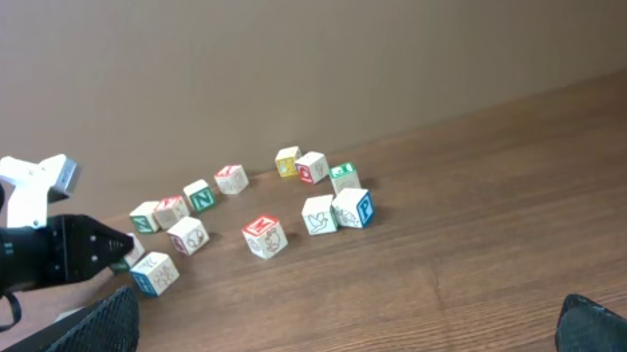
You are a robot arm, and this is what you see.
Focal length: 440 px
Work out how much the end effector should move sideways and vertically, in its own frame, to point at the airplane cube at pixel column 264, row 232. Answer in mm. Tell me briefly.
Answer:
Go 86 mm left and 181 mm down.
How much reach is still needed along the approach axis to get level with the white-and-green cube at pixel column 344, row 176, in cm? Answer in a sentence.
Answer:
The forward offset of the white-and-green cube at pixel column 344, row 176 from the gripper's fingertips along the approach axis is 37 cm.
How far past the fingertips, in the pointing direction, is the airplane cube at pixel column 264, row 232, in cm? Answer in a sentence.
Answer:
The approach-axis offset between the TCP and the airplane cube at pixel column 264, row 232 is 29 cm.
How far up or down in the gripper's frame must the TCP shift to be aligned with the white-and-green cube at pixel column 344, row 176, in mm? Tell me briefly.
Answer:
The gripper should go 158 mm down.
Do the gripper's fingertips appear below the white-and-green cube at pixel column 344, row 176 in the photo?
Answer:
Yes.
